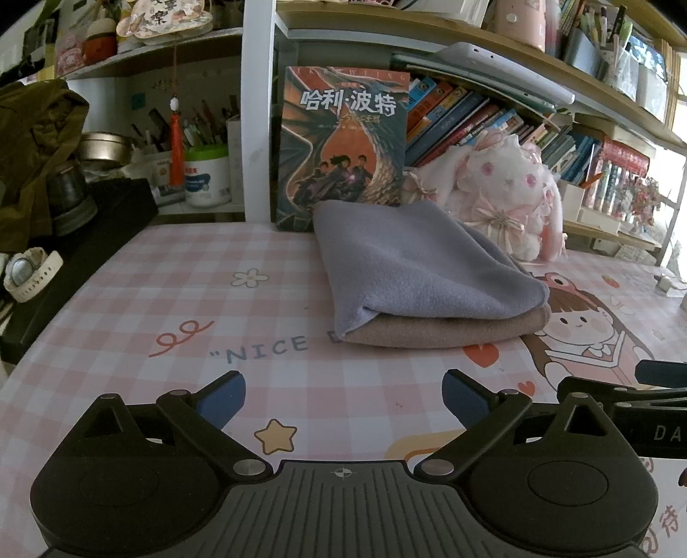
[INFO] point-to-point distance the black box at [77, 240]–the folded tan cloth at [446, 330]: 42.2 cm
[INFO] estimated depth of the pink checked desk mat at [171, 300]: 28.0 cm
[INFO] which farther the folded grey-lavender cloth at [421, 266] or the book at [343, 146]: The book
